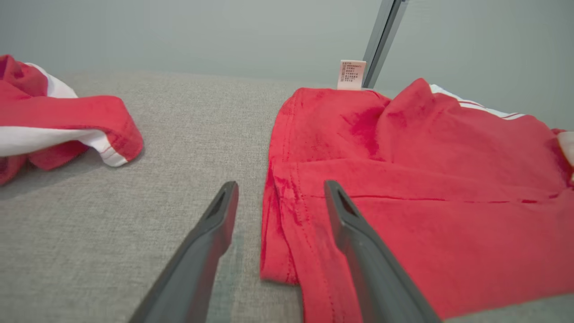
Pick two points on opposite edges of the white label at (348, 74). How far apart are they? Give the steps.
Real span ~ 2.6 cm
Opposite edges: (339, 73), (363, 77)
Span in pixels = sqrt((363 - 339)**2 + (77 - 73)**2) = 24 px
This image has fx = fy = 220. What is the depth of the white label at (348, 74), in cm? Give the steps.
Depth = focal length * real span / span in pixels = 220 * 2.6 / 24 = 23.8 cm
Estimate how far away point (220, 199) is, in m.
0.091
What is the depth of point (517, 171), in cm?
19.3
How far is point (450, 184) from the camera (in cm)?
16.4
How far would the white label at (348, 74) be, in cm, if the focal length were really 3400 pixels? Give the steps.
Depth = focal length * real span / span in pixels = 3400 * 2.6 / 24 = 368.3 cm
